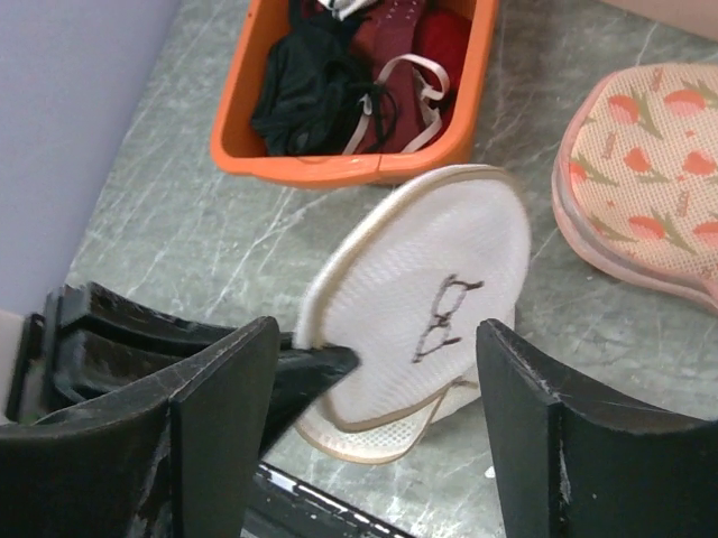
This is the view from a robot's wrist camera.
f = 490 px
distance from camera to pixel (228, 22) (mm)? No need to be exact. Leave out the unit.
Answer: 745
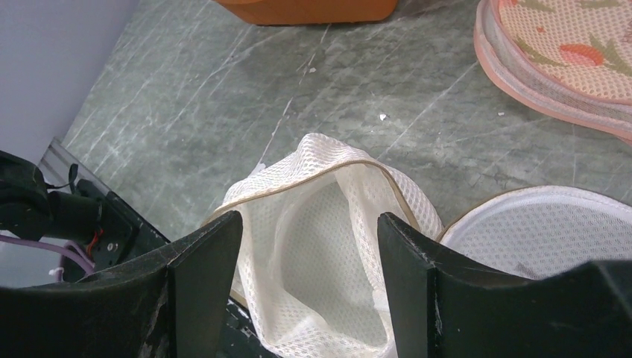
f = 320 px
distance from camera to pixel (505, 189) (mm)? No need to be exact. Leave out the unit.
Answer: 239
